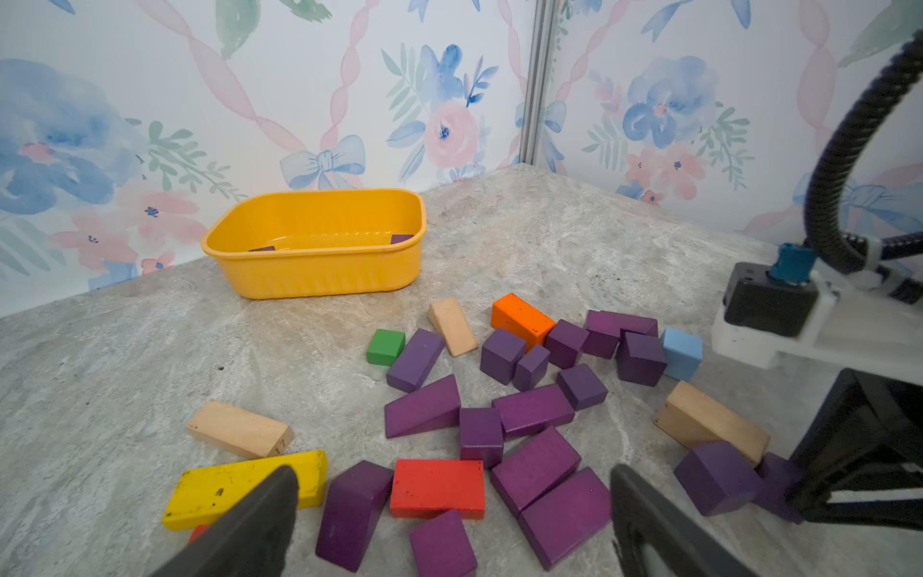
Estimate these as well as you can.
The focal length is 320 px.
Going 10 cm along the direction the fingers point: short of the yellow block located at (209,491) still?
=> No.
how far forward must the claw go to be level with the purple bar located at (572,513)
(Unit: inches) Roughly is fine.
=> 2 in.
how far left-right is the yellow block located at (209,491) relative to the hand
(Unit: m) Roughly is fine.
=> Left 0.16 m.
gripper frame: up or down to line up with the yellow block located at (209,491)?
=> Down.
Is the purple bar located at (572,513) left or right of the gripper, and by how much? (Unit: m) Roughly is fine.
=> Right 0.07 m.
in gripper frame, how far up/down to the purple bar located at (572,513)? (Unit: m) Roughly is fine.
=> Down 0.12 m.
